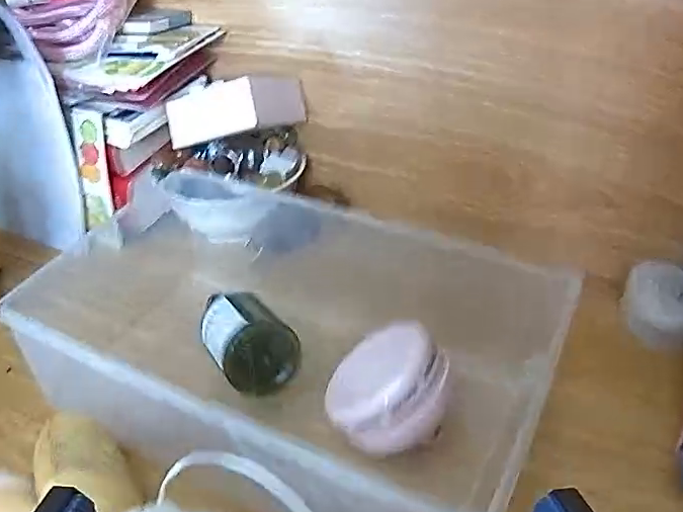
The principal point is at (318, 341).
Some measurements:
Estimate the camera-relative 3D coordinates of the pink jar. Units: inches. Axes: x forward, y left, z up.
10.7, -1.3, -0.9
Relative to the camera, what is the 3D location of the dark green bottle? Give three values in inches along the axes x forward, y left, z up.
12.8, 1.2, -0.1
